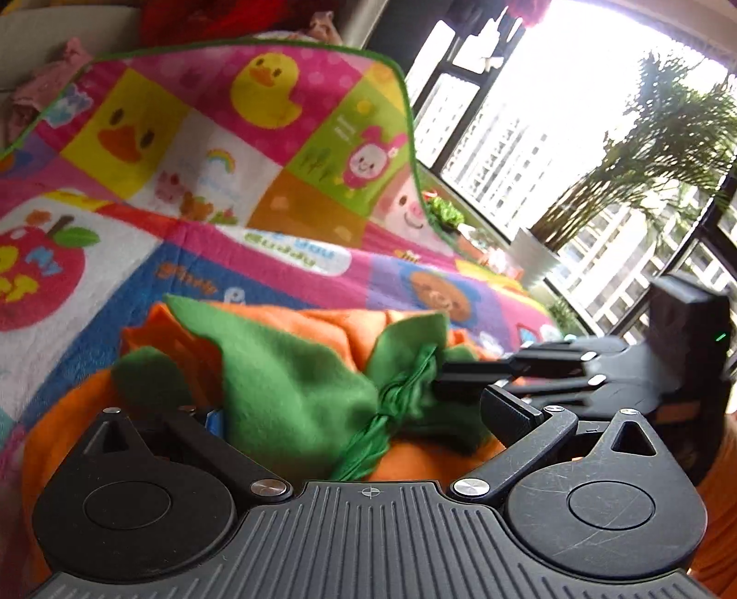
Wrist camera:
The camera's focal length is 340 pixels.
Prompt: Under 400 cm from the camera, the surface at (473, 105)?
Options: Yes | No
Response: Yes

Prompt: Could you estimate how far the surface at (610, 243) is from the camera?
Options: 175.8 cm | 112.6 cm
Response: 175.8 cm

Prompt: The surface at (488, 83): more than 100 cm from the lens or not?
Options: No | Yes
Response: Yes

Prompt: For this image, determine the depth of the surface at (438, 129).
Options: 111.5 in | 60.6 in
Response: 111.5 in

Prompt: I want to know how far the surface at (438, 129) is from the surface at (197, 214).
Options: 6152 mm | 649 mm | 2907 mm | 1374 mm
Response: 2907 mm

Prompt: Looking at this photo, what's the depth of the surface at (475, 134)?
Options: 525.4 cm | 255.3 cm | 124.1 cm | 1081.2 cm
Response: 255.3 cm

